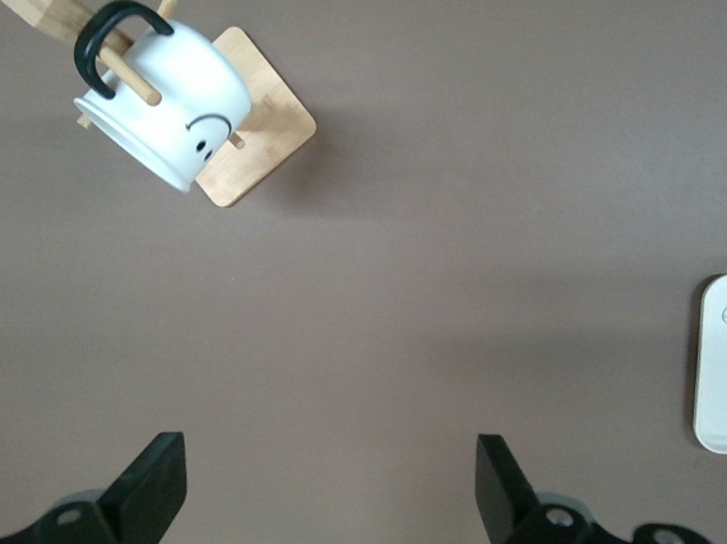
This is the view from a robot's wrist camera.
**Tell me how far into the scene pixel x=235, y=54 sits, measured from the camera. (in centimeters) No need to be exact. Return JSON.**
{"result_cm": 59}

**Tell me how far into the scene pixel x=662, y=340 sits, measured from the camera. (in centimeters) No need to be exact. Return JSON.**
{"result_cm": 60}

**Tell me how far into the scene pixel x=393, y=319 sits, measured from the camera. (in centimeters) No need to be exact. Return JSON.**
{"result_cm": 62}

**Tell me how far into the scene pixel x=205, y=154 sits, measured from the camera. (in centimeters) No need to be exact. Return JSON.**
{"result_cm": 36}

